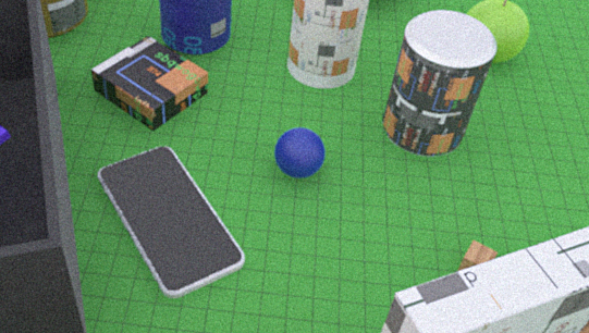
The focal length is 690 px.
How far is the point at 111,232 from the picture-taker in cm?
54.0

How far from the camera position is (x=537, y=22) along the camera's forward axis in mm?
787

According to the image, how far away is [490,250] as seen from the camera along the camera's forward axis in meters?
0.54

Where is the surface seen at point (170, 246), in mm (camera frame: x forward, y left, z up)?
(526, 95, -61)

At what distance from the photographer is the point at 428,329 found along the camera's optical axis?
1.343 feet

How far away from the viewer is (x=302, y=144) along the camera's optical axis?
0.57 metres

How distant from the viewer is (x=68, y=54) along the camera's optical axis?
0.68 metres

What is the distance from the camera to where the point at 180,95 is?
2.040ft

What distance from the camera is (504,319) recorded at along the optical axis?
0.42m

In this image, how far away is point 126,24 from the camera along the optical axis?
0.72 meters
